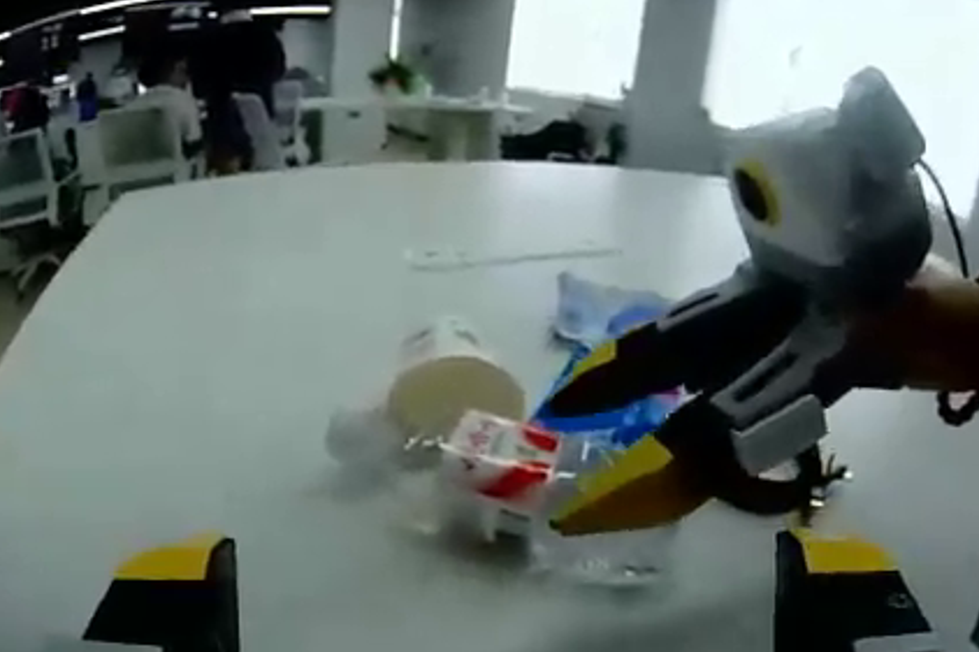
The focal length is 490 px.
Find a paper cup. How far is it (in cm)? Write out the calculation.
Location: (451, 377)
Endpoints: (391, 391), (499, 364)
Apparent span = √((499 − 391)² + (391 − 364)²) = 111 px
Physical span ≈ 5.8 cm
Distance from the camera = focal length × physical span ÷ apparent span = 490 × 5.8 ÷ 111 = 25.6 cm
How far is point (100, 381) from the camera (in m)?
0.29
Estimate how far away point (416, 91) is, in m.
3.30
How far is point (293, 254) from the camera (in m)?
0.53
